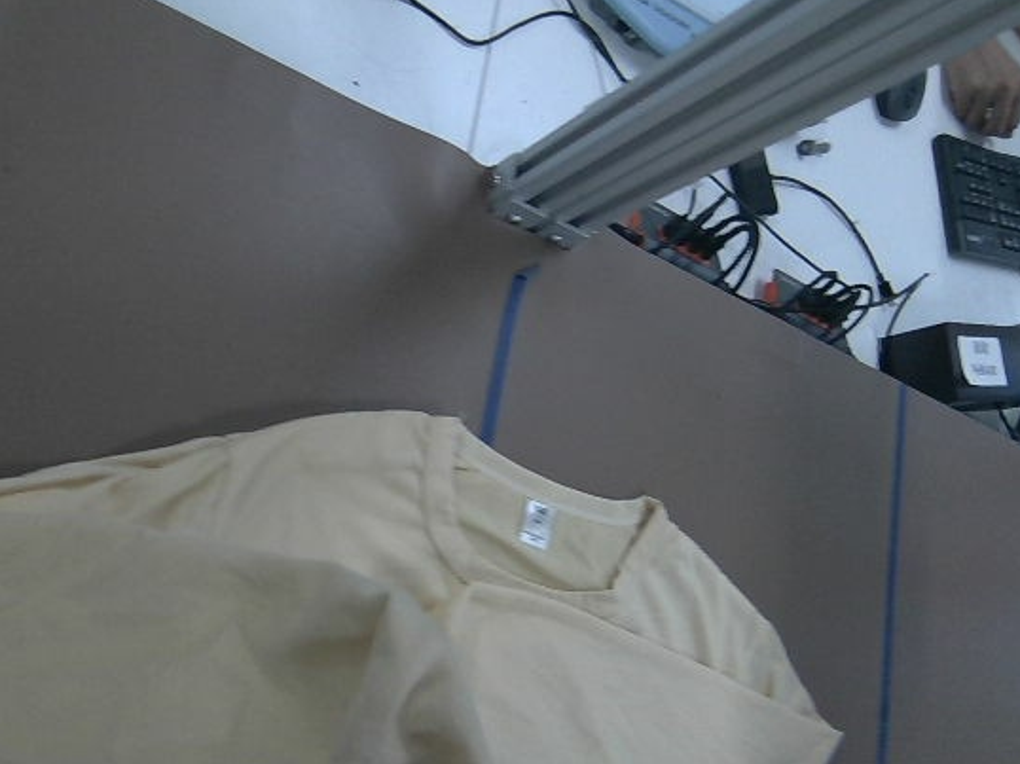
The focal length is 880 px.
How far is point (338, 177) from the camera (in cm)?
48.3
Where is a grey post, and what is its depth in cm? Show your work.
Location: (725, 78)
Edges: (728, 18), (786, 138)
Size in the image = sqrt((786 - 728)^2 + (138 - 18)^2) = 133 px
Physical size: about 6.3 cm
Depth = focal length * physical size / size in the image = 880 * 6.3 / 133 = 41.7 cm
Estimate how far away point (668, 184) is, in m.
0.47
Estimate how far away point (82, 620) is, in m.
0.38
